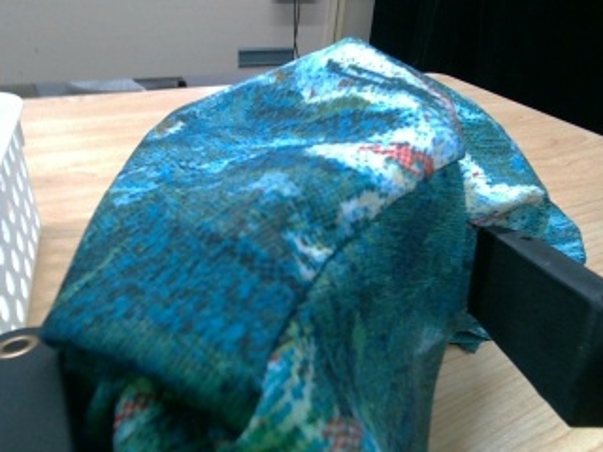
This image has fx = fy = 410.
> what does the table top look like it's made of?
light wood or wood laminate
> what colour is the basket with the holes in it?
the basket is white.
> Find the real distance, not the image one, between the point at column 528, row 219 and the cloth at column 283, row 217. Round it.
9 cm.
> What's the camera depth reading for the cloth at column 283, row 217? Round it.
7 cm.
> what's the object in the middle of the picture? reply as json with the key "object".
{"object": "cloth"}
